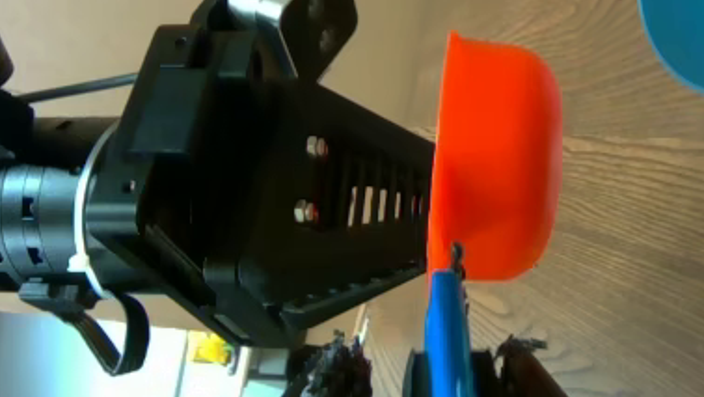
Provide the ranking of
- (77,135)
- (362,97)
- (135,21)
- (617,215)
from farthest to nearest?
(362,97) → (135,21) → (617,215) → (77,135)

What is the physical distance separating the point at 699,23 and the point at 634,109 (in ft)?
0.539

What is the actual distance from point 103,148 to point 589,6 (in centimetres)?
44.4

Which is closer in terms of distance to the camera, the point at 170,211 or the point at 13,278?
the point at 170,211

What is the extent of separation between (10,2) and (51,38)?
65 mm

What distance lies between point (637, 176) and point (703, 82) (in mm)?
189

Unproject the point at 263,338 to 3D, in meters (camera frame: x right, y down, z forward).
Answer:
(-0.027, 0.044, 0.203)

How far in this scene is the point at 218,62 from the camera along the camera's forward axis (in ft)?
0.562

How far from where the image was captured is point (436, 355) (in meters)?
0.081

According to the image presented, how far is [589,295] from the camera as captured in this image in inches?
17.23

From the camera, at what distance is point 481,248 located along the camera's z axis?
0.137 metres

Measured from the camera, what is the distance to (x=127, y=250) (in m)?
0.156

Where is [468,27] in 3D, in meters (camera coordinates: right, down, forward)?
(0.156, -0.229, 0.783)

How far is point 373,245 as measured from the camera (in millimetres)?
173

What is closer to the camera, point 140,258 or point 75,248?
point 140,258

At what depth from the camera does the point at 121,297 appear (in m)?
0.191

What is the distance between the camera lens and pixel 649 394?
36.3 cm

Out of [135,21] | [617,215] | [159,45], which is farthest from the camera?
[135,21]

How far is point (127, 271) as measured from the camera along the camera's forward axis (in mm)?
180

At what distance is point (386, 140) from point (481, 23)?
1.990ft

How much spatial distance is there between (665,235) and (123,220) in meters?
0.334

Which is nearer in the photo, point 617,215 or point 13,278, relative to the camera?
point 13,278

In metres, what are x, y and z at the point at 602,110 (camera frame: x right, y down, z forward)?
(0.199, -0.069, 0.454)
